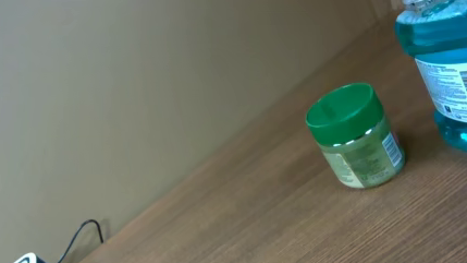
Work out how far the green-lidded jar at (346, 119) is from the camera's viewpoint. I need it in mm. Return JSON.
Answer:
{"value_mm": 310}
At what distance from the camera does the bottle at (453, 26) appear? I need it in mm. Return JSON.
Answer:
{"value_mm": 238}
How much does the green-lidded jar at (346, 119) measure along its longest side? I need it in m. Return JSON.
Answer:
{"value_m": 0.098}
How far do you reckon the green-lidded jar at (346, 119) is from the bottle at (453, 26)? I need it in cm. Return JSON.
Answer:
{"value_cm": 9.9}
